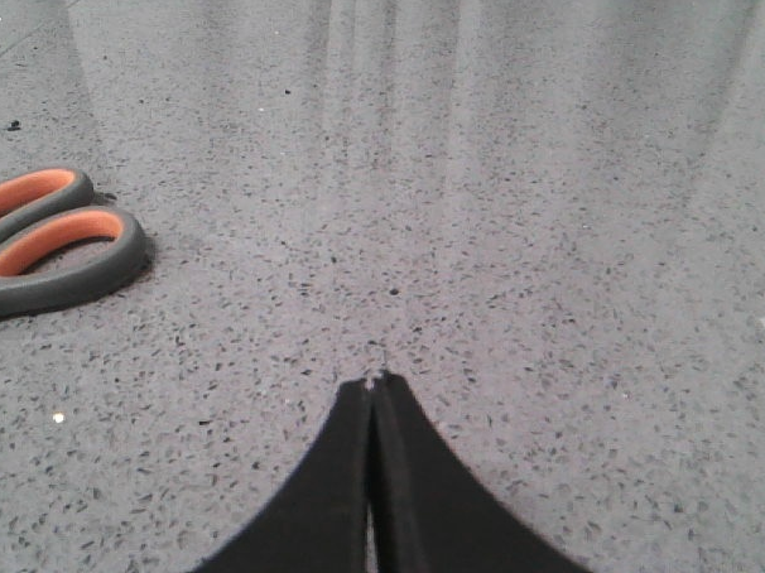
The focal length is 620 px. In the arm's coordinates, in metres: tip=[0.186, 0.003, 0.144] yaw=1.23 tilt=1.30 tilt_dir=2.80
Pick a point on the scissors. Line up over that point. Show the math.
Scissors: pixel (33, 213)
Spot straight below the gripper: (386, 534)
Offset right in the picture: about -0.122 m
Offset up in the picture: about 0.116 m
Picture right, in the arm's axes = (cos(yaw), sin(yaw)) = (cos(1.23), sin(1.23)) = (0.334, 0.942)
Picture up, in the arm's axes = (-sin(yaw), cos(yaw)) = (-0.942, 0.334)
Move = offset right * picture right + offset up * picture up = -0.122 * (0.334, 0.942) + 0.116 * (-0.942, 0.334) = (-0.150, -0.076) m
Target = tip + move = (0.186, 0.003) + (-0.150, -0.076) = (0.036, -0.073) m
Distance to move = sqrt((-0.150)^2 + (-0.076)^2) = 0.168 m
Lined up before the move (within 0.02 m)? 0.168 >= 0.02, so no
